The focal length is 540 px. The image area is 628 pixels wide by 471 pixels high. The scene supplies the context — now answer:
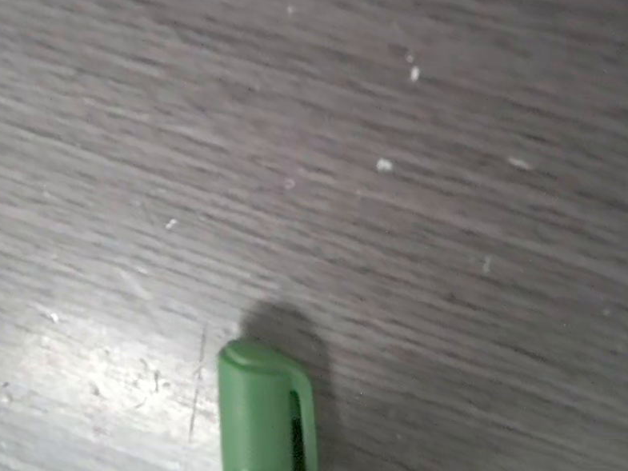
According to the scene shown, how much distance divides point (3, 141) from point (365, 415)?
0.275ft

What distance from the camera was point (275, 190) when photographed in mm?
95

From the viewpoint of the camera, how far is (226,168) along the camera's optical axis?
95mm

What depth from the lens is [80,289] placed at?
104mm

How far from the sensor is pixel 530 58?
86 millimetres

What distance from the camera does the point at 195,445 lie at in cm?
10.7

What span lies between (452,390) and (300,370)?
0.028 meters

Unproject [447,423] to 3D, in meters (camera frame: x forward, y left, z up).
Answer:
(0.099, -0.024, -0.033)

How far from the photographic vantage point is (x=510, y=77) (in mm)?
87

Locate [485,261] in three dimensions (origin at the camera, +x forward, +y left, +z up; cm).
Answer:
(9.3, -2.9, -0.5)

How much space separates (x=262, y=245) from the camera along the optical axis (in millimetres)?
97

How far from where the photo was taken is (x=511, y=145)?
0.089 m

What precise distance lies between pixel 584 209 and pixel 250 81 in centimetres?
5.9

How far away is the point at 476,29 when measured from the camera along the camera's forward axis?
0.086 m

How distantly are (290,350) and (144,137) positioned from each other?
0.045m

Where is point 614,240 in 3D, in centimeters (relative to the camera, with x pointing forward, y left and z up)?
(9.0, -4.8, -0.1)

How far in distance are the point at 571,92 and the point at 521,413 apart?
0.052m

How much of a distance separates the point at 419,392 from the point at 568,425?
26 millimetres
